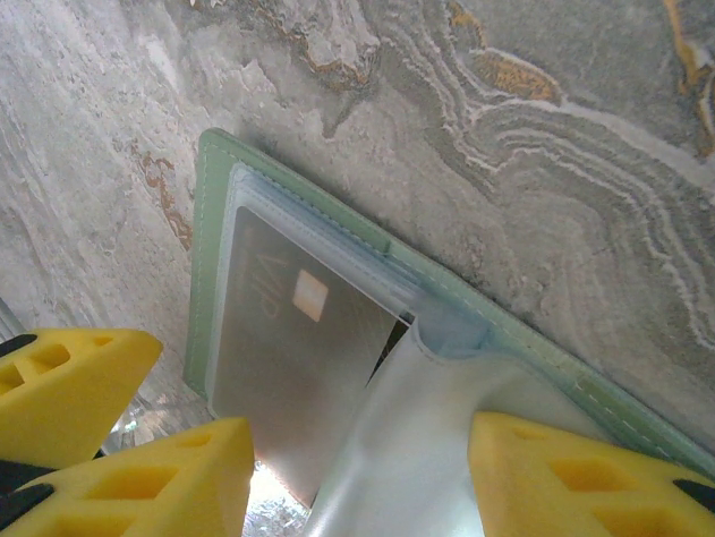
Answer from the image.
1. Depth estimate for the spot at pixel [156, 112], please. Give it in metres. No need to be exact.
I'd say 0.14 m.
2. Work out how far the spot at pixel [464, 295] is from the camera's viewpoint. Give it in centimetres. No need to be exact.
Close to 9 cm.
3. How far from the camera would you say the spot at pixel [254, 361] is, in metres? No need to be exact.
0.13 m or so.
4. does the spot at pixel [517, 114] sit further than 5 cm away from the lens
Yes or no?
yes
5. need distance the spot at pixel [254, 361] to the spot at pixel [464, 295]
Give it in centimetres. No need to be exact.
Around 7 cm.
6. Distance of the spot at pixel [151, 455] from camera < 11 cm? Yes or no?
yes
